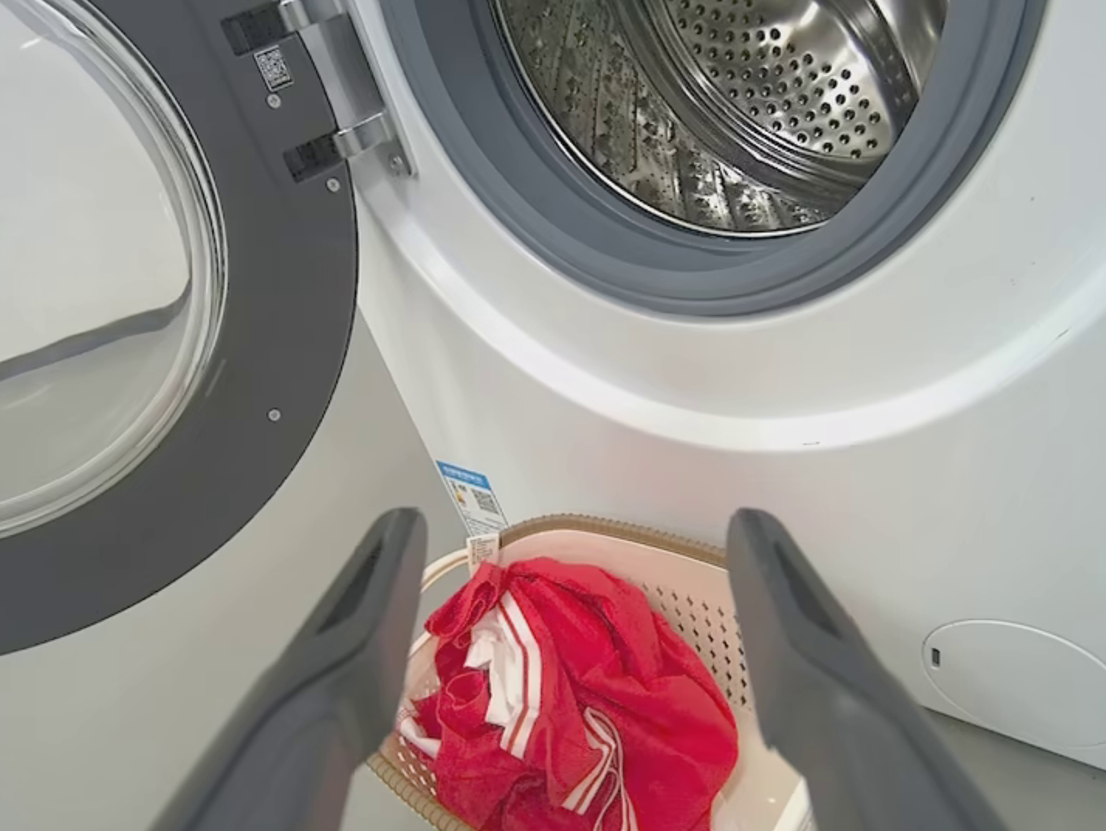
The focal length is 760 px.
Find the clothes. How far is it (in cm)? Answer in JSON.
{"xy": [569, 720], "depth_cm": 42.9}
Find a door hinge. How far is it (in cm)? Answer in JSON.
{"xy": [346, 62], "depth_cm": 42.8}
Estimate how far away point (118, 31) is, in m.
0.359
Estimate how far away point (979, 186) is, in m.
0.289
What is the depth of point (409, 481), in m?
0.872
